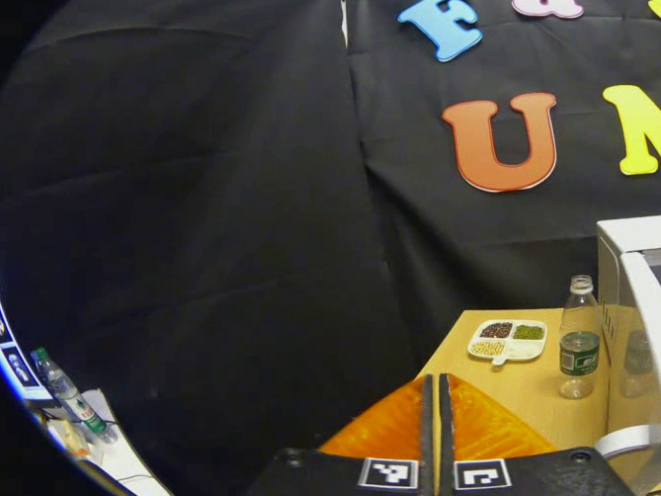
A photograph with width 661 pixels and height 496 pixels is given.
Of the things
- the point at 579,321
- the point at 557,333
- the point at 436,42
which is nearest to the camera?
the point at 579,321

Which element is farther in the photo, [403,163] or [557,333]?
[403,163]

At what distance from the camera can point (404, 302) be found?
94.0 centimetres

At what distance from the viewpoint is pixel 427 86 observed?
789mm

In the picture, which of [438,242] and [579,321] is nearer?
[579,321]

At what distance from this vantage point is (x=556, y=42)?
541 mm

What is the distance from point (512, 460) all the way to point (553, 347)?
58.1 centimetres

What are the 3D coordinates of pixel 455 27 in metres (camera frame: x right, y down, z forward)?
(0.308, -0.785, 0.698)

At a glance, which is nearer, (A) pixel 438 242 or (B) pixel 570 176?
(B) pixel 570 176

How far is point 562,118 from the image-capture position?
593 millimetres

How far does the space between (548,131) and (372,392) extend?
1.01 meters

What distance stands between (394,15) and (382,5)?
0.09 meters

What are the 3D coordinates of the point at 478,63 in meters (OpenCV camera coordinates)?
(0.373, -0.614, 0.691)

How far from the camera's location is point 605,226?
41.6cm

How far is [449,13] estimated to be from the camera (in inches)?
27.41

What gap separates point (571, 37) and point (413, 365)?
4.247 ft

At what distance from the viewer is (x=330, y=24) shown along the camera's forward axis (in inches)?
32.33

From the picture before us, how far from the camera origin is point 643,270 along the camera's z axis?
0.21 meters

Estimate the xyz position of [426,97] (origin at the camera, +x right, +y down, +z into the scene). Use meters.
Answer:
(0.247, -0.504, 0.797)

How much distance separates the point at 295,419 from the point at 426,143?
96.1cm

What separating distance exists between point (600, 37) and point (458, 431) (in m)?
1.08

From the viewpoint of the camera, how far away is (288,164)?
31.17 inches

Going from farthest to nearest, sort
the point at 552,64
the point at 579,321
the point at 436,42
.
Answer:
the point at 436,42 → the point at 552,64 → the point at 579,321
